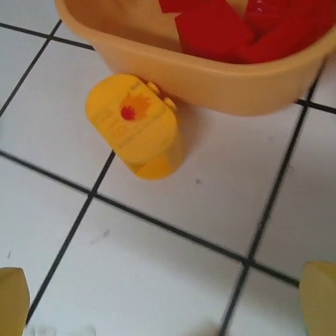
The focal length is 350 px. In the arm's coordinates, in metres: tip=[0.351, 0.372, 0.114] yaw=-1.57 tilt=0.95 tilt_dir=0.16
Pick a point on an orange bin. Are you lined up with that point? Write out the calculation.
Orange bin: at (103, 17)
Spot straight below the gripper: (203, 307)
Error right in the picture: about -0.050 m
Error up in the picture: about 0.184 m
Picture right, in the arm's axes = (cos(yaw), sin(yaw)) = (cos(-1.57), sin(-1.57)) = (0.001, -1.000)
Picture up, in the arm's axes = (-sin(yaw), cos(yaw)) = (1.000, 0.001)
Move = error right * picture right + error up * picture up = -0.050 * (0.001, -1.000) + 0.184 * (1.000, 0.001) = (0.184, 0.050) m
Goal = tip + move = (0.351, 0.372) + (0.184, 0.050) = (0.535, 0.422) m
Distance to move = sqrt(0.184^2 + 0.050^2) = 0.191 m
Lined up (within 0.02 m)? 0.191 >= 0.02, so no
